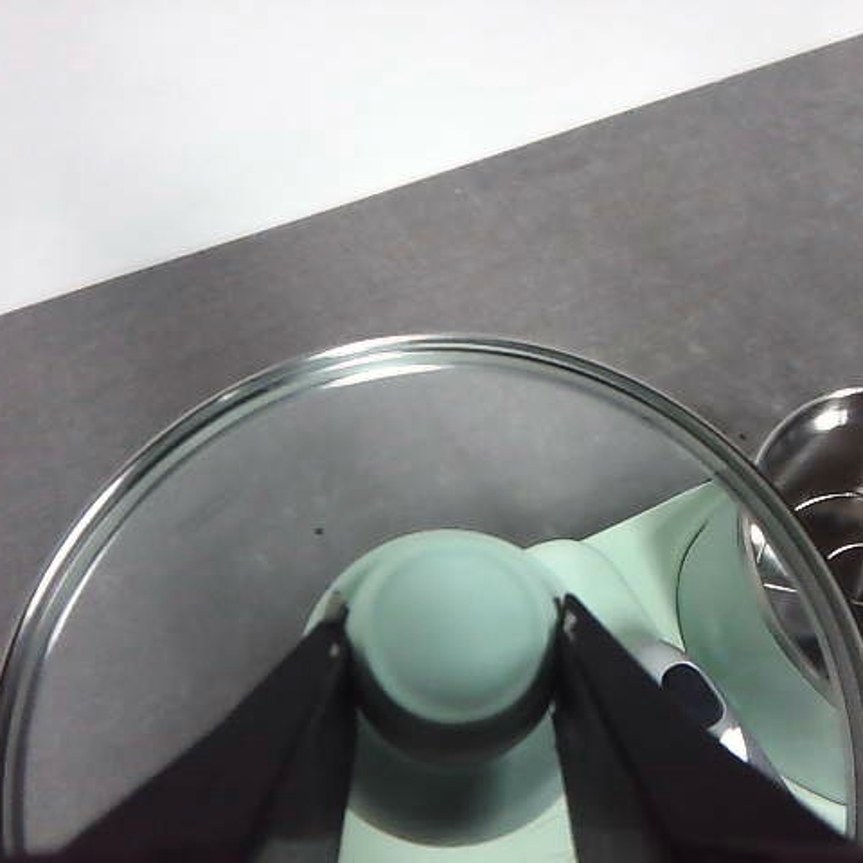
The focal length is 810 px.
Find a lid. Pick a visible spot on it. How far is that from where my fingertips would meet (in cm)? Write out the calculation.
Where the fingertips would meet: at (460, 628), depth ~ 12.3 cm
Lid: at (522, 462), depth ~ 46.8 cm
Forward = object depth - fingertip depth = 46.8 - 12.3 = 34.5 cm
Right of the fingertips ~ 3.8 cm
Down from the fingertips ~ -1.2 cm
Distance = sqrt(forward**2 + right**2 + down**2) = sqrt(34.5**2 + 3.8**2 + (-1.2)**2) = 34.7 cm
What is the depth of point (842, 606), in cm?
15.6
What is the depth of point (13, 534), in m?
0.441
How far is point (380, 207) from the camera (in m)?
0.585
